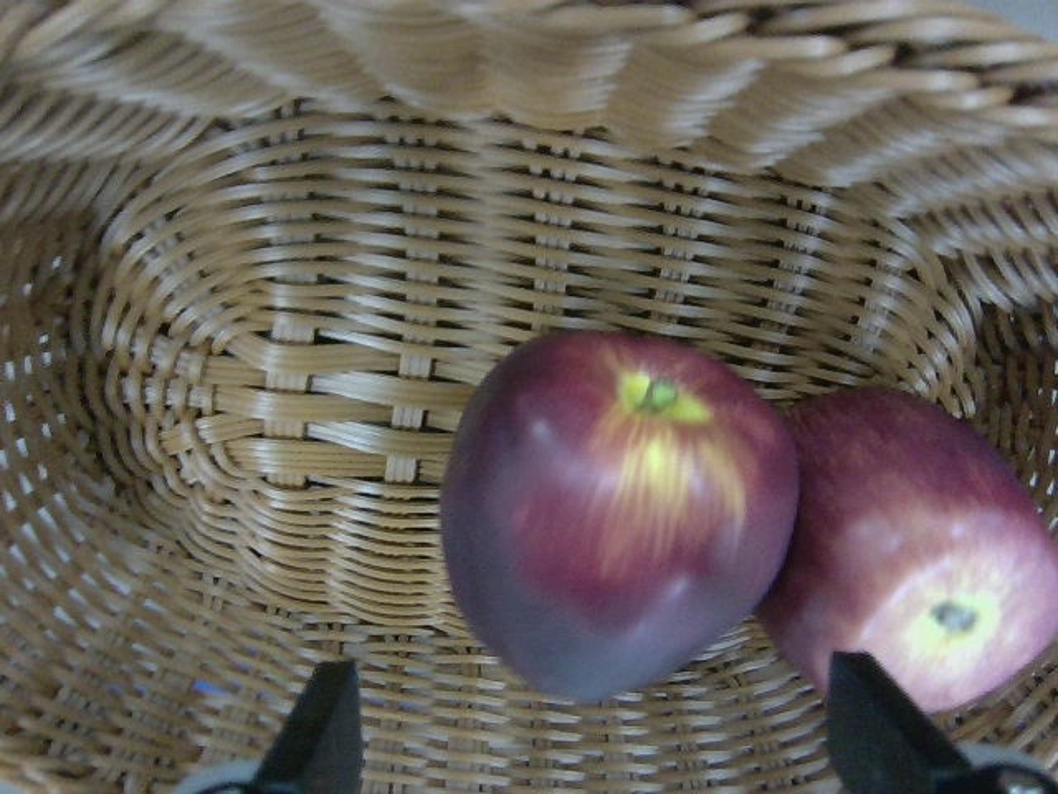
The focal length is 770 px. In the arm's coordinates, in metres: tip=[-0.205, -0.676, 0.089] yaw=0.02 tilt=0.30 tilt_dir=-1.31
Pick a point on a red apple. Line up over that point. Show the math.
Red apple: at (619, 492)
Going straight down, the gripper lands at: (585, 656)
Error right in the image ≈ 0.008 m
Error up in the image ≈ 0.036 m
Image right, in the arm's axes = (cos(yaw), sin(yaw)) = (cos(0.02), sin(0.02)) = (1.000, 0.020)
Image up, in the arm's axes = (-sin(yaw), cos(yaw)) = (-0.020, 1.000)
Move = error right * image right + error up * image up = 0.008 * (1.000, 0.020) + 0.036 * (-0.020, 1.000) = (0.007, 0.036) m
Target = tip + move = (-0.205, -0.676) + (0.007, 0.036) = (-0.198, -0.640) m
Length of the move = sqrt(0.007^2 + 0.036^2) = 0.037 m
Lined up to begin with (within 0.02 m)? 0.037 >= 0.02, so no
